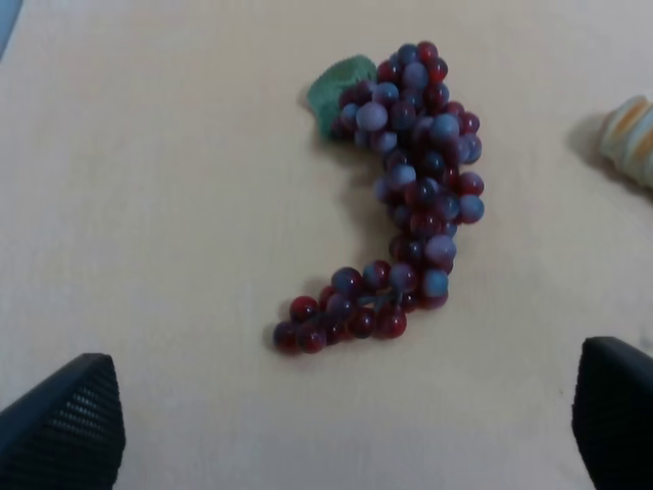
<question>Is the grapes at (408,195) within 33 mm of the gripper's line of approach? Answer yes or no.</question>
<answer>No.</answer>
<question>how far in front of the tool tip is the grapes at (408,195), along the approach
(Unit: millimeters) A rough figure will do. Leave out the unit.</question>
<answer>261</answer>
